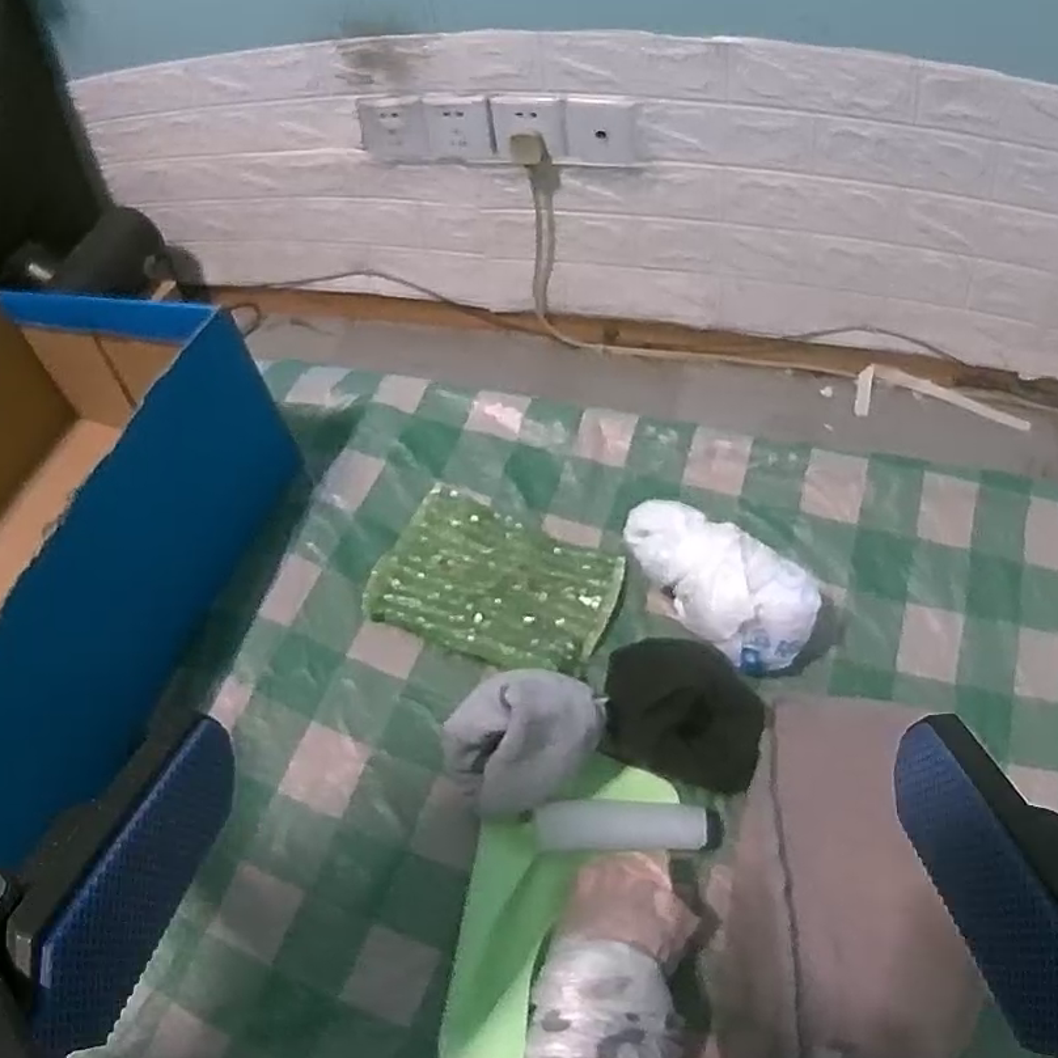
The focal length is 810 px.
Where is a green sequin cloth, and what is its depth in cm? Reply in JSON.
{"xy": [498, 595], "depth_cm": 35.4}
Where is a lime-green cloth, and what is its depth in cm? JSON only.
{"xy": [513, 938], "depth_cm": 26.5}
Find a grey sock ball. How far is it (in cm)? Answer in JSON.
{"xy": [524, 733], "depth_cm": 27.8}
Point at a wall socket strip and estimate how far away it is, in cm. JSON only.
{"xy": [502, 131], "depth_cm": 84.4}
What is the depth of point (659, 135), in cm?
80.0
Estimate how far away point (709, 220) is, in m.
0.866
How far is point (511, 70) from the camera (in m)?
0.783
